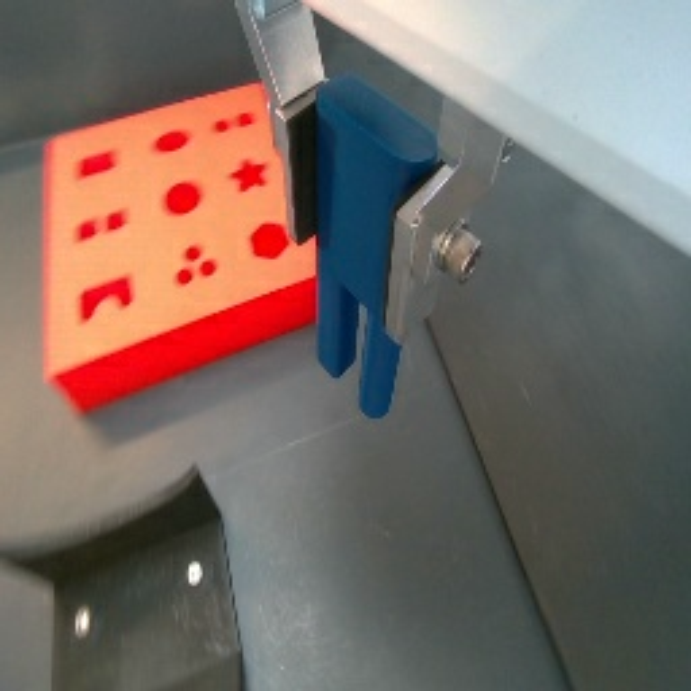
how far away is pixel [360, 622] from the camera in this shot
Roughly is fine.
Approx. 29 centimeters.

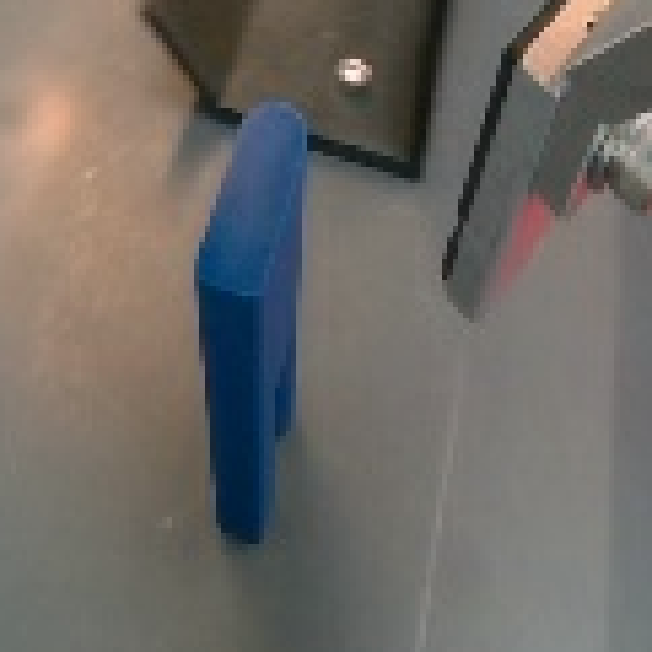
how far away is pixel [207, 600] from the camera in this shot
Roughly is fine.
Approx. 24 centimeters.

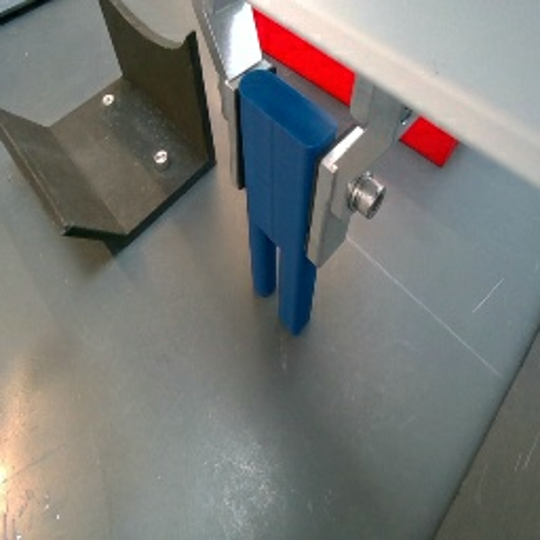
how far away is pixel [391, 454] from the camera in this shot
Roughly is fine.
Approx. 16 centimeters.

